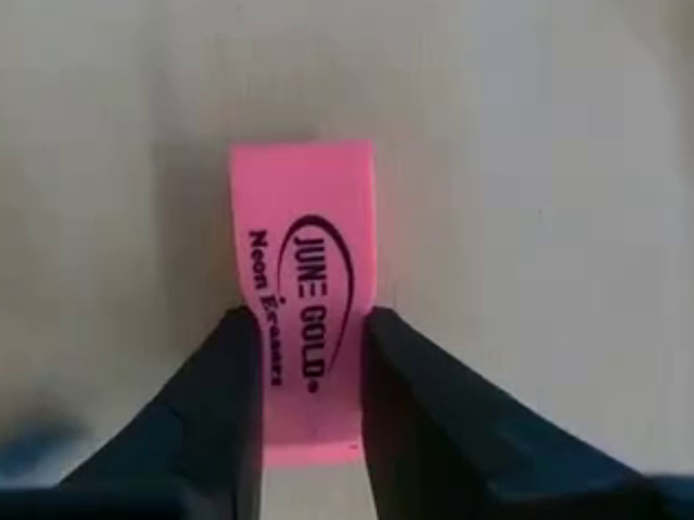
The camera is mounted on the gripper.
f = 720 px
Relative to the camera, the pink eraser sits at a depth of 10.1 centimeters.
The real-world length of the pink eraser comes to approximately 4.5 centimeters.
Side to side, the width of the pink eraser is about 1.8 centimeters.
